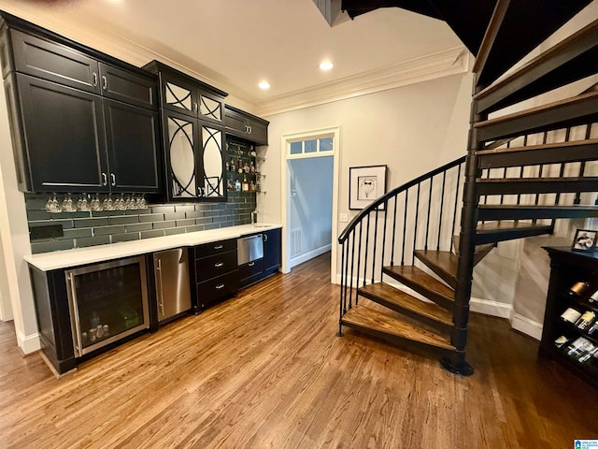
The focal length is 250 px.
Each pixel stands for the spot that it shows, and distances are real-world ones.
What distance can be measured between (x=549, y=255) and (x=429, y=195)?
1287mm

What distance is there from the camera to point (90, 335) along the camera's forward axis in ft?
6.99

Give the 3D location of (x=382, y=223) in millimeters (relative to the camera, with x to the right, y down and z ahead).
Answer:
(1189, -20, 3502)

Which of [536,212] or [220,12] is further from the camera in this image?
[220,12]

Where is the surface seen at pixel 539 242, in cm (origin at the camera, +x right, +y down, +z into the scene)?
(239, 18, 245)

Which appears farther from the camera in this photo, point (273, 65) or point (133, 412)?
point (273, 65)

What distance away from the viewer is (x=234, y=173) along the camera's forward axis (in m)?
4.16

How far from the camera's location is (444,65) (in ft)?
9.51

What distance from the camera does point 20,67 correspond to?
1875mm

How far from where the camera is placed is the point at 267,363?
6.99 ft

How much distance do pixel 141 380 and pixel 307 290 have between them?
89.7 inches

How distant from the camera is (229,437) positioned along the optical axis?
4.87ft

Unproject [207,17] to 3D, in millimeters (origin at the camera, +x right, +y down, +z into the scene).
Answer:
(-826, -1876, 2232)

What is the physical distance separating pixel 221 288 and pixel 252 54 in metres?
2.87

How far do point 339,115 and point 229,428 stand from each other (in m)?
3.74

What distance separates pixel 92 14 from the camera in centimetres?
222

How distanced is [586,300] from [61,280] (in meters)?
4.10

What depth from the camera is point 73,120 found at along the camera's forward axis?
84.6 inches

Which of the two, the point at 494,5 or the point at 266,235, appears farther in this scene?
the point at 266,235

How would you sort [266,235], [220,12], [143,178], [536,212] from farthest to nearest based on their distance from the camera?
1. [266,235]
2. [143,178]
3. [220,12]
4. [536,212]

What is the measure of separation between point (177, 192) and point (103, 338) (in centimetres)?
163

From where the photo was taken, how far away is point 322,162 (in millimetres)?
5836

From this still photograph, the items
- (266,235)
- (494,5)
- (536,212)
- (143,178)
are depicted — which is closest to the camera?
(494,5)
